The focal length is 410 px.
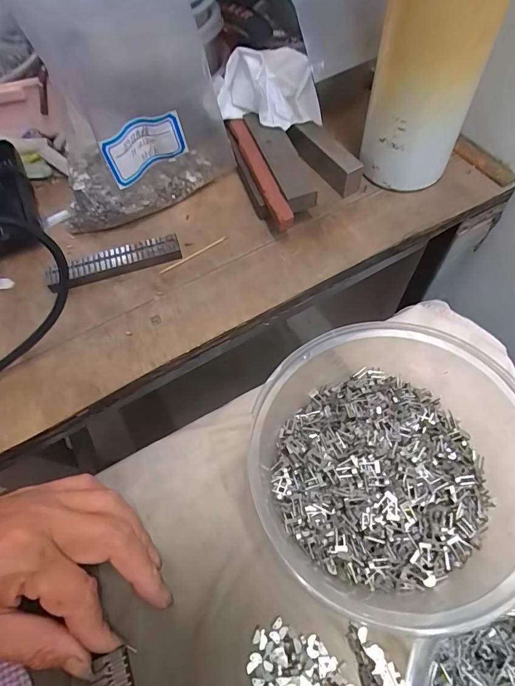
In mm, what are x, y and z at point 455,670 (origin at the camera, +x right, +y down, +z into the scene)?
(97, 160, 201)

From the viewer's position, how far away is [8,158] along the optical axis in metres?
0.348

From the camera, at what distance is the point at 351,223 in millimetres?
320

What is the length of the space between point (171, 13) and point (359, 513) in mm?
290

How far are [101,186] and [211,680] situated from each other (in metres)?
0.323

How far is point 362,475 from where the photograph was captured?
8.03 inches

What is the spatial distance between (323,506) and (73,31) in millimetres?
335

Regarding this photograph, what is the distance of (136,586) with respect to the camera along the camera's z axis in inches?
8.45

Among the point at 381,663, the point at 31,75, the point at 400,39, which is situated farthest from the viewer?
the point at 31,75

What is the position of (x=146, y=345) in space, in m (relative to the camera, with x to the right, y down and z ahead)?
(-0.074, 0.002, 0.277)

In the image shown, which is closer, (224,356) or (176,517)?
(176,517)

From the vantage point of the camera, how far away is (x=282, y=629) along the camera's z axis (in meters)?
0.219

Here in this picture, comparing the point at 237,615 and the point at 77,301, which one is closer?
the point at 237,615

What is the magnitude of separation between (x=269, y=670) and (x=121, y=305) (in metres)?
0.236

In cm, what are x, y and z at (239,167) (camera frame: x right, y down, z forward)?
(-1.5, -14.6, 34.3)

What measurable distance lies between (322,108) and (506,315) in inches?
10.29

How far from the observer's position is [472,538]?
204mm

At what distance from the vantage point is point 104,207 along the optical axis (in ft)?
1.022

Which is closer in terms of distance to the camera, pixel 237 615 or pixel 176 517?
pixel 237 615

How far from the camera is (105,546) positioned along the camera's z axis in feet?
0.687

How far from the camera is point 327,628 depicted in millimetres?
219

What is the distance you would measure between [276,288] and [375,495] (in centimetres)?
15.4

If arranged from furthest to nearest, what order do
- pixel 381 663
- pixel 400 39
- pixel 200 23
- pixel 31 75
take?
pixel 31 75 > pixel 200 23 > pixel 400 39 > pixel 381 663
